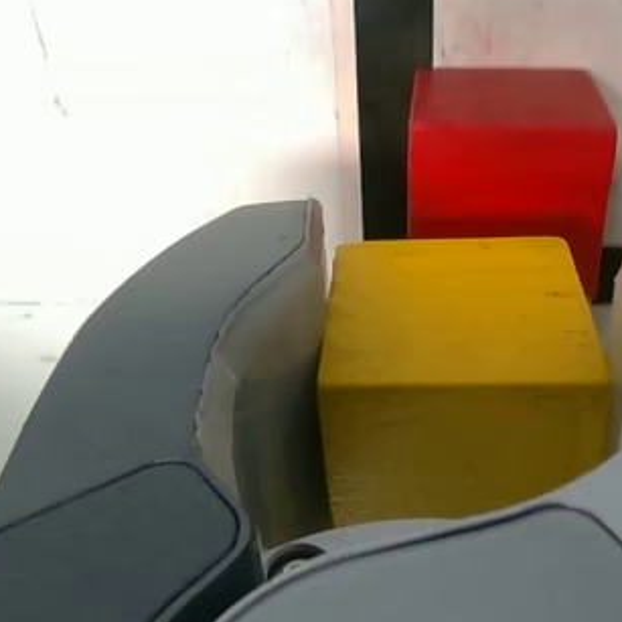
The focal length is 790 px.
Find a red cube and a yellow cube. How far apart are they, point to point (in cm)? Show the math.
Red cube: pixel (509, 144), depth ≈ 15.2 cm
Yellow cube: pixel (487, 418), depth ≈ 10.9 cm
Difference in the image plane ≈ 4.7 cm
Depth difference = 15.2 - 10.9 = 4.3 cm
Straight-line distance = √(difference in the image plane² + depth difference²) = √(4.7² + 4.3²) = 6.4 cm
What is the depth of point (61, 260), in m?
0.229
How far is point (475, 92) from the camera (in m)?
0.170
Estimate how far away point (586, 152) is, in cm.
15.0
